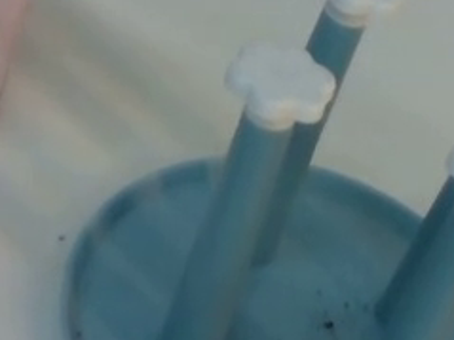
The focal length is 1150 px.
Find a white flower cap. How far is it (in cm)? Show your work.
Position in the image: (283, 88)
Endpoints: (242, 52), (318, 121)
Span in the image = √((318 - 242)² + (121 - 52)²) = 103 px
True span ≈ 2.9 cm
Distance = focal length · true span / span in the image = 1150 · 2.9 / 103 = 32.4 cm
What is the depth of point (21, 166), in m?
0.477
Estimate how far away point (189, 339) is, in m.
0.402
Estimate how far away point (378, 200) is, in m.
0.521
